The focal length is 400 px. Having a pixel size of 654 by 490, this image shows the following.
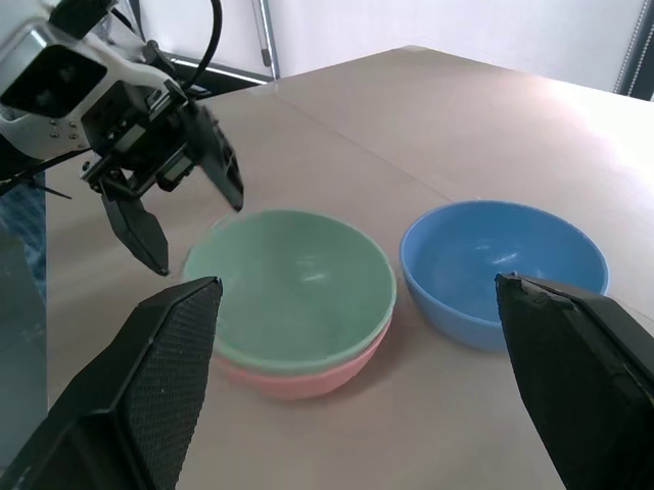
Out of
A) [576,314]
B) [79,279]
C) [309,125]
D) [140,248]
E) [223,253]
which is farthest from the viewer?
[309,125]

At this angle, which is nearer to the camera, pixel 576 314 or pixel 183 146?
pixel 576 314

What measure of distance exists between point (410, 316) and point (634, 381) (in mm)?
256

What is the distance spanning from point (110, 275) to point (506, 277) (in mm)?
372

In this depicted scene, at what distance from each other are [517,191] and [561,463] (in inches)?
16.21

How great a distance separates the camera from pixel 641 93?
724 mm

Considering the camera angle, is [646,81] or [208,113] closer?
[208,113]

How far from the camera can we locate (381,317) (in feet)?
0.81

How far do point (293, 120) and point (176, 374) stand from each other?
0.59 m

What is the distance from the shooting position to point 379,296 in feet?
0.87

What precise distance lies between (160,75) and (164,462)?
213 millimetres

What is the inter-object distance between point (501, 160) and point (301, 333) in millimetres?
348

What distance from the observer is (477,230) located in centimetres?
33.3

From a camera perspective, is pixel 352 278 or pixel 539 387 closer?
pixel 539 387

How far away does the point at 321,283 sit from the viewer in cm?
30.9

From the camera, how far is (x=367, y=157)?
51.8 cm

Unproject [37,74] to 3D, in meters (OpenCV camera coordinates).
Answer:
(-0.124, -0.075, 0.173)

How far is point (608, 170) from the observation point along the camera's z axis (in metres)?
0.45

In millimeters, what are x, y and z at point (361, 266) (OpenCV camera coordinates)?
(29, 15, 287)

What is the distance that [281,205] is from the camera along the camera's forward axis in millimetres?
444

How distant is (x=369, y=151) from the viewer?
530mm

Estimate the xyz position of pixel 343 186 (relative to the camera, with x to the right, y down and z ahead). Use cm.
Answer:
(2.6, -6.9, 46.6)

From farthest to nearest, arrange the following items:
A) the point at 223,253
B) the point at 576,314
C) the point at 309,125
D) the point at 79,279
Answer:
1. the point at 309,125
2. the point at 79,279
3. the point at 223,253
4. the point at 576,314
